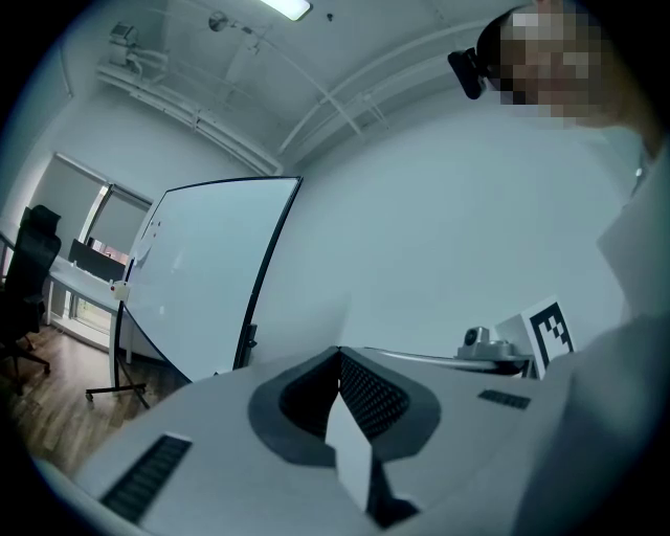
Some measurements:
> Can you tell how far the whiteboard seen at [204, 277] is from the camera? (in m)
0.487 metres
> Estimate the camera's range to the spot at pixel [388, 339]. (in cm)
65.3 centimetres
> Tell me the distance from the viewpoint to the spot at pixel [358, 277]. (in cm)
87.7 centimetres
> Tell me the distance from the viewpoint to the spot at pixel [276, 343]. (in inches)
46.5 inches
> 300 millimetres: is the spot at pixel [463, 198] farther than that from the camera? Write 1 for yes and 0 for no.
1
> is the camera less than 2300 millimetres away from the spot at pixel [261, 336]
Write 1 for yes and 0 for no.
1
